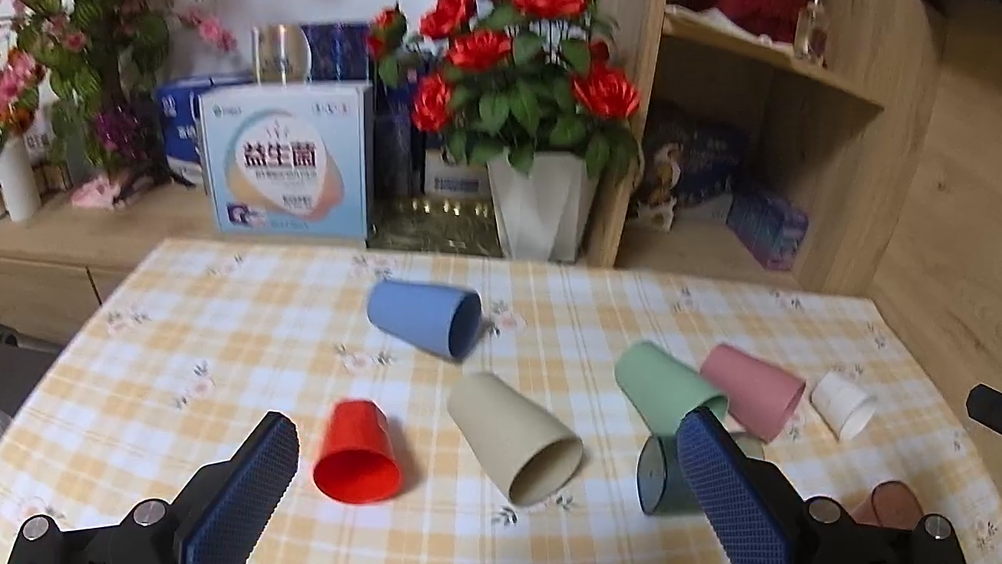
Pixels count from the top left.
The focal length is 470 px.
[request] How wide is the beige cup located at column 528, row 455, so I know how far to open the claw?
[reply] 0.061 meters.
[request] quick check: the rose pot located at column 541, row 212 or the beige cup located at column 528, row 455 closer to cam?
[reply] The beige cup.
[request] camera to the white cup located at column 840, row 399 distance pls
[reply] 0.390 meters.
